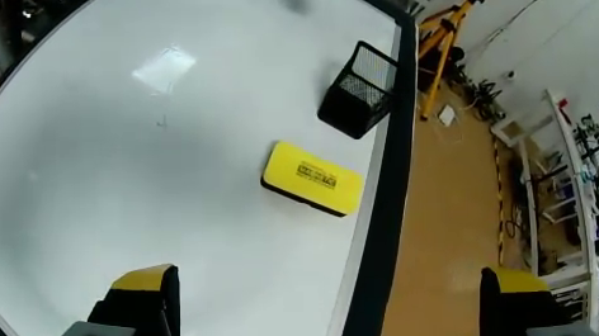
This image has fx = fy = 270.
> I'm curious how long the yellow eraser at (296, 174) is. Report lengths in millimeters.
Around 111 mm.
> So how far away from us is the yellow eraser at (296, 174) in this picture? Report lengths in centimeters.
Around 28.6 cm.
